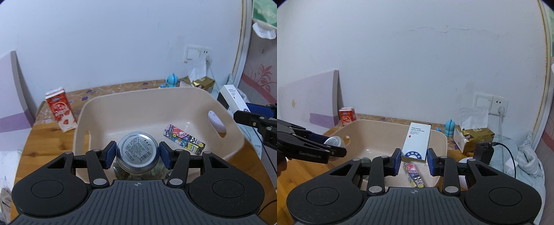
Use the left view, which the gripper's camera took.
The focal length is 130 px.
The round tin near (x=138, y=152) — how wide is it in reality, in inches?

The round tin near (x=138, y=152) is roughly 1.8 inches across.

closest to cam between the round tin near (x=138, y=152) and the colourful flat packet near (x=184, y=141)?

In this photo, of the round tin near (x=138, y=152) and the colourful flat packet near (x=184, y=141), the one closer to the camera is the round tin.

